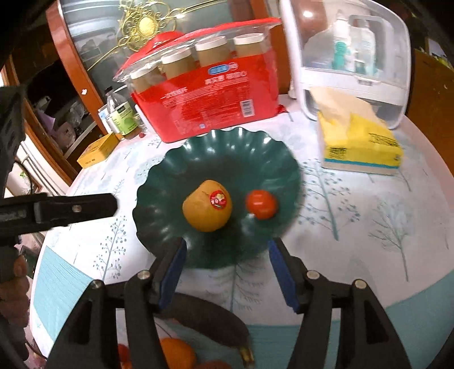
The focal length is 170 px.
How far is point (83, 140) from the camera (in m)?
1.039
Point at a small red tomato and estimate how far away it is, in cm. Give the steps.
Location: (260, 203)
Edges: (249, 193), (274, 214)
Span in the image = sqrt((274 - 249)**2 + (214 - 193)**2) = 33 px
Physical span ~ 3.7 cm
Distance = focal length * physical span / span in the image = 170 * 3.7 / 33 = 19.1 cm
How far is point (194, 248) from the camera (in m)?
0.191
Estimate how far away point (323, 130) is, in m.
0.205
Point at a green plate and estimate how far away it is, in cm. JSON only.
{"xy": [245, 160], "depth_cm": 26.4}
